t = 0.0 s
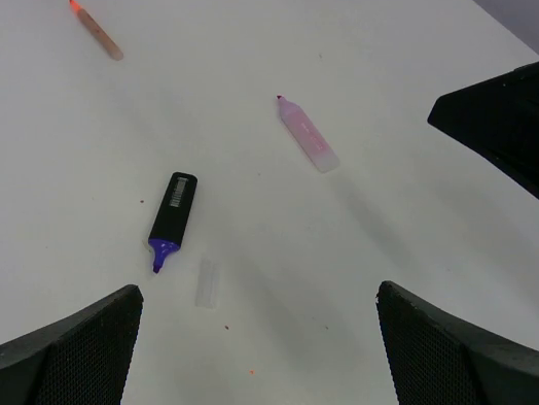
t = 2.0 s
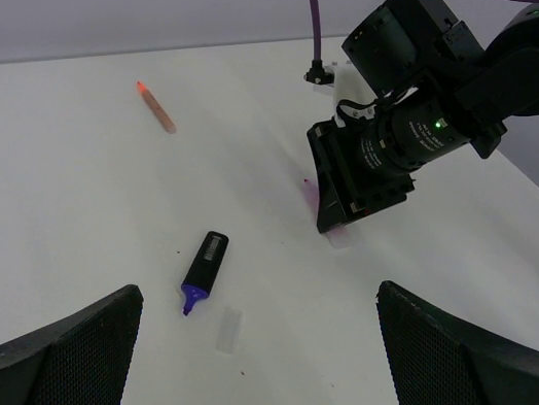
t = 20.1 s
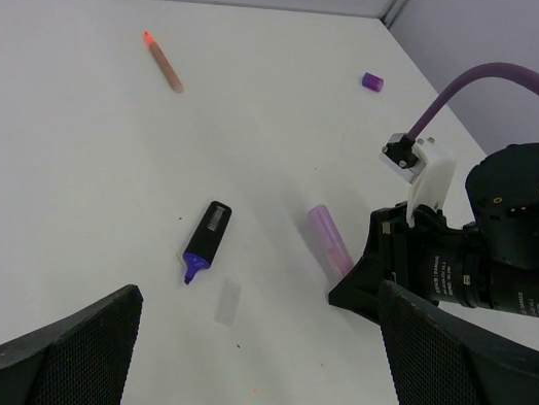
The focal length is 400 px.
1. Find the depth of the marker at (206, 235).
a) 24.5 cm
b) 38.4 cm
b
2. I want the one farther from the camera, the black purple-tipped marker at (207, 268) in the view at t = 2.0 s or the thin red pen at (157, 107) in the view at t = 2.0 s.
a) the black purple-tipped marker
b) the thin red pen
b
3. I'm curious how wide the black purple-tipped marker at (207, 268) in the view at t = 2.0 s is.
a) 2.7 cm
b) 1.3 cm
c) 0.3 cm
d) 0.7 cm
a
